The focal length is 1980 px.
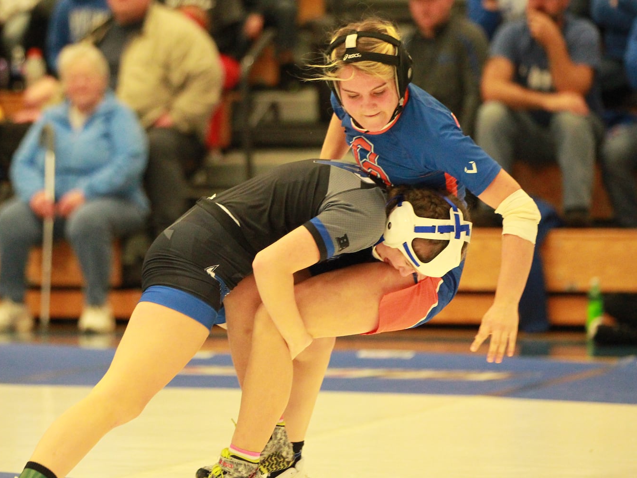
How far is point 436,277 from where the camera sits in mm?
5516

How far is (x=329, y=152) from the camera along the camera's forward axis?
19.8 ft

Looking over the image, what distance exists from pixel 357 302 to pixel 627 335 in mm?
6459

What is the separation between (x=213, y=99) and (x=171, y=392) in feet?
19.3

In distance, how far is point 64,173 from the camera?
539 inches

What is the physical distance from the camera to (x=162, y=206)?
13.7 metres

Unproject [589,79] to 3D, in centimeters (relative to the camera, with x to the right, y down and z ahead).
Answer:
(178, -105, 1296)

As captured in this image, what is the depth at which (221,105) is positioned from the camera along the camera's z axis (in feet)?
51.3

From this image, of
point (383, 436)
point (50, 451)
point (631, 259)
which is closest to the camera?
point (50, 451)

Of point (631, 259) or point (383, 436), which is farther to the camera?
point (631, 259)

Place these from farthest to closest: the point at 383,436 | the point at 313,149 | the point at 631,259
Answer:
1. the point at 313,149
2. the point at 631,259
3. the point at 383,436

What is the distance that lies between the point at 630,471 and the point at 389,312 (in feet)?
2.61

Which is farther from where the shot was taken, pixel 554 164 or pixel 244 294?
pixel 554 164

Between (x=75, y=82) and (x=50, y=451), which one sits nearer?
(x=50, y=451)

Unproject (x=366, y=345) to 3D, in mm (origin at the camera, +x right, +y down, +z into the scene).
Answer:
(295, 649, 12055)

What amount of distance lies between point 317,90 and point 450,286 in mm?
10265

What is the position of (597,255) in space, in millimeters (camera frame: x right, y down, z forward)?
(1758, 104, 12449)

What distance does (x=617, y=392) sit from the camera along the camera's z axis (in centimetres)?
835

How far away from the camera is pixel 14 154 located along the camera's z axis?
14893 mm

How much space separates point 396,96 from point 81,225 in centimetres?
798

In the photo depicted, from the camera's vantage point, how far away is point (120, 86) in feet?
47.5

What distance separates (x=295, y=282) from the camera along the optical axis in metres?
5.41

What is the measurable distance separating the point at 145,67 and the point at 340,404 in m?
6.76
